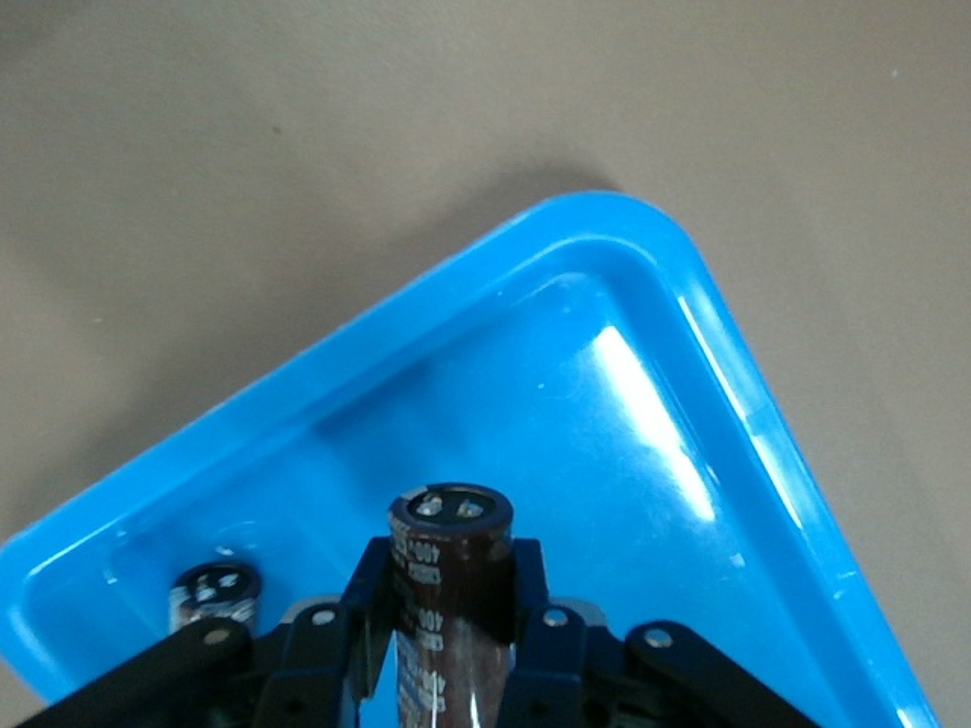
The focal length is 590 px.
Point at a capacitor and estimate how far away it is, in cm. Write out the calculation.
Location: (220, 587)
Opposite edges: (170, 596), (258, 597)
Apparent size = √((258 − 170)² + (597 − 596)²) = 88 px
Actual size ≈ 2.9 cm
Depth = focal length × actual size ÷ apparent size = 590 × 2.9 ÷ 88 = 19.4 cm
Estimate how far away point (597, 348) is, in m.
0.201
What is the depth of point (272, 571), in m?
0.222
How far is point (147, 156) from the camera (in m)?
0.186
